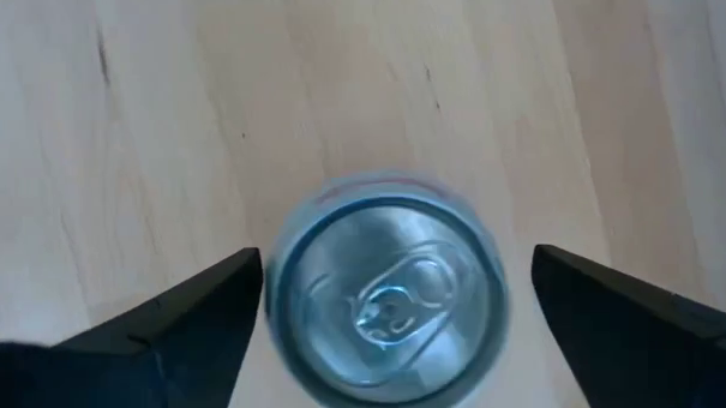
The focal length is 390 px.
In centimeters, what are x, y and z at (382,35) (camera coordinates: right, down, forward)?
(1.0, -8.8, 20.4)

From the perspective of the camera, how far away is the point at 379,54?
0.669 ft

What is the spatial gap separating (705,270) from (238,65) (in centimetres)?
27.9

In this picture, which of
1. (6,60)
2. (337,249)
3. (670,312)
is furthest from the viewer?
(6,60)

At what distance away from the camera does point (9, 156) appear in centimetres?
19.9

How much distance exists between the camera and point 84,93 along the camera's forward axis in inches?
7.83

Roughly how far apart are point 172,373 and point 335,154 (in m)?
0.153

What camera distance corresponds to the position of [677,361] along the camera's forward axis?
6.5 cm

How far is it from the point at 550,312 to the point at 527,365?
13.8 cm

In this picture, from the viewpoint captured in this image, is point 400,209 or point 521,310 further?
point 521,310

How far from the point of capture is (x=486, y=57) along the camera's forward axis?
206 millimetres

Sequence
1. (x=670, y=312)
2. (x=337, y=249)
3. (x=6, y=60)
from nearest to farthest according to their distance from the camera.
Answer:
(x=670, y=312) < (x=337, y=249) < (x=6, y=60)

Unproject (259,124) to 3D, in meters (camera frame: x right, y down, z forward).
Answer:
(-0.054, -0.042, 0.203)

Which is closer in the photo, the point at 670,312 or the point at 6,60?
the point at 670,312

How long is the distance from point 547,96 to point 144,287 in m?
0.238

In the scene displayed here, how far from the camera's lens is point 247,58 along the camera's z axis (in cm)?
20.1

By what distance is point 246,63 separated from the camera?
7.93 inches

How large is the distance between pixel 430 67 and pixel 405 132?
3.7cm

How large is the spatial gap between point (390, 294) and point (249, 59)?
15.8 cm

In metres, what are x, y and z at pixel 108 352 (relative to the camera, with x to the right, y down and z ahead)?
(-0.035, 0.020, 0.053)

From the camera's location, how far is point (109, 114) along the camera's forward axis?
0.656ft

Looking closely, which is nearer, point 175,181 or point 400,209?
point 400,209

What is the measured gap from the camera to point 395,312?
3.77 inches
